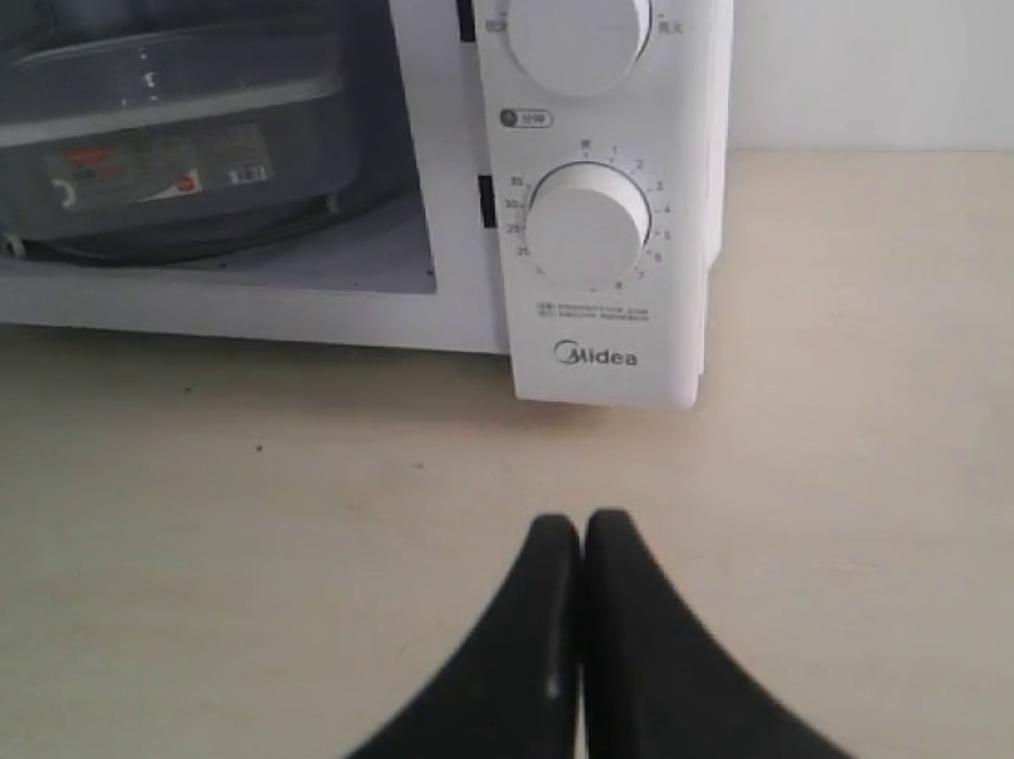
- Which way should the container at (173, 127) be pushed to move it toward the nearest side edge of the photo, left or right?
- Left.
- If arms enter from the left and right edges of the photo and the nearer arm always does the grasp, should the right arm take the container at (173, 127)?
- No.
